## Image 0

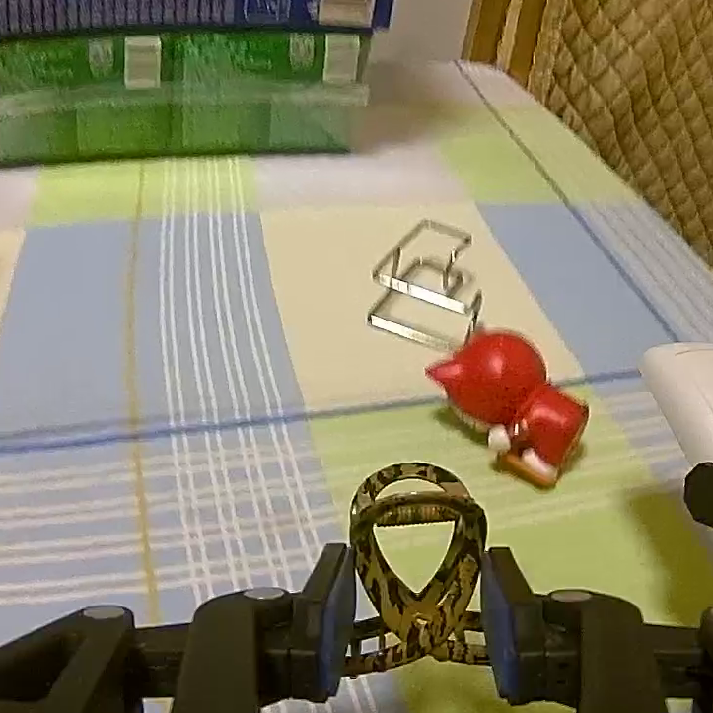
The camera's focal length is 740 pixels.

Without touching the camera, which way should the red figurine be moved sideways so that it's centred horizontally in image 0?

left

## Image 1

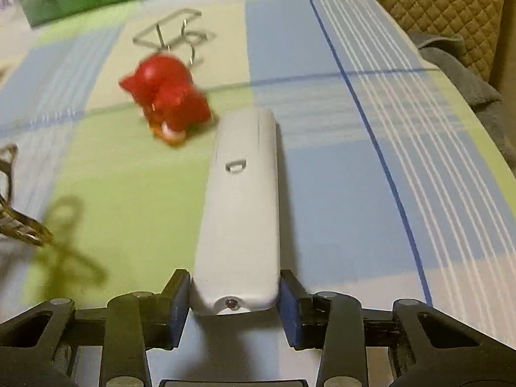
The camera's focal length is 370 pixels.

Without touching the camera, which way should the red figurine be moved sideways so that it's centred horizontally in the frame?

right

